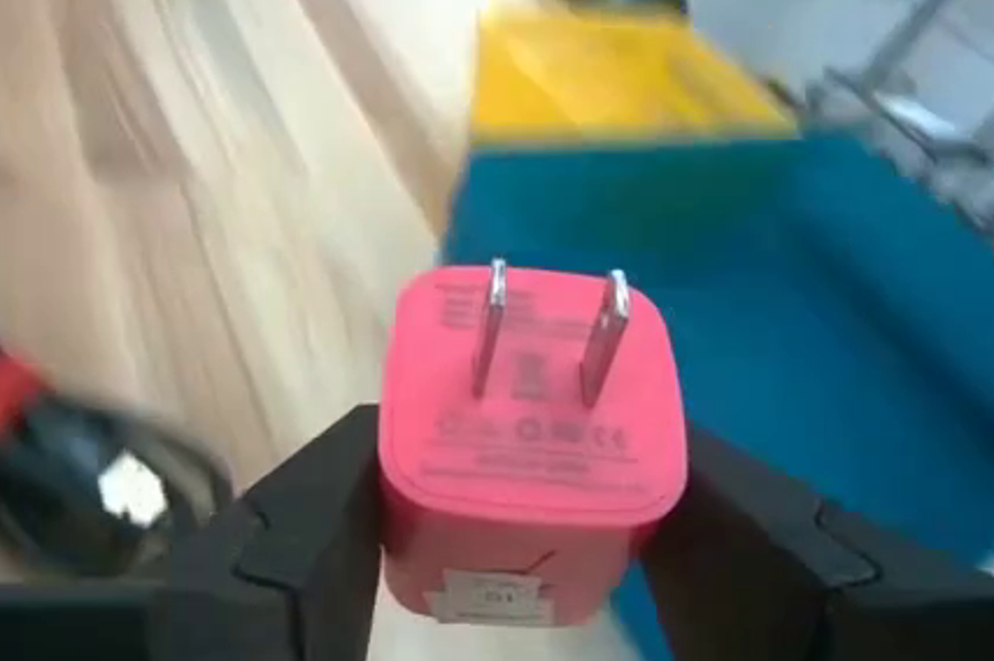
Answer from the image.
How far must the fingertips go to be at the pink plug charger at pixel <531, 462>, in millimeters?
28 millimeters.
